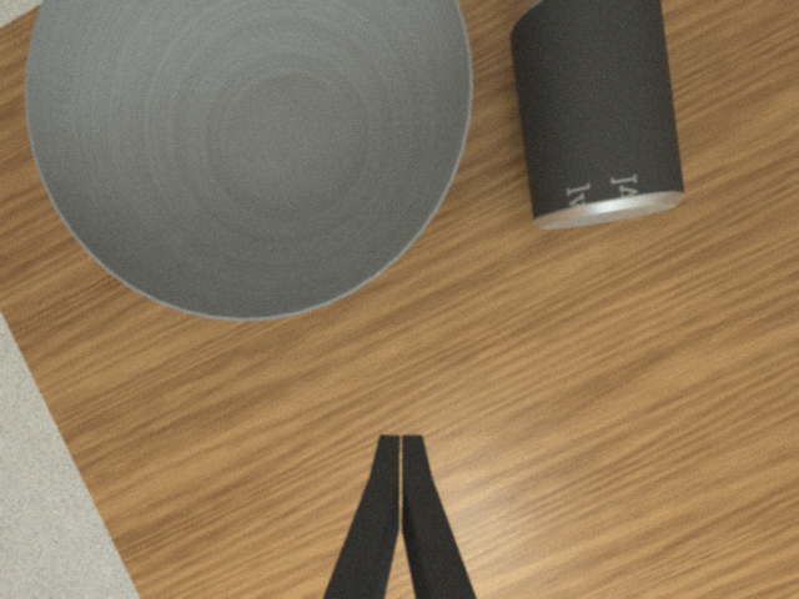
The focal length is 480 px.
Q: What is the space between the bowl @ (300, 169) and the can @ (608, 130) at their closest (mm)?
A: 36
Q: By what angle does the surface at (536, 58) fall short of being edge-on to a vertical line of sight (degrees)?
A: 33
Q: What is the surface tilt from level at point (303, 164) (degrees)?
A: 0
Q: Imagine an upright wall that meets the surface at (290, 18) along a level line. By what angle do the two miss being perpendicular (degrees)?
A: 36
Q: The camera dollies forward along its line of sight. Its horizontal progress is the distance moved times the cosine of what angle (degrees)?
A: 86
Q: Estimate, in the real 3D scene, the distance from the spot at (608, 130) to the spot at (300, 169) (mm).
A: 179
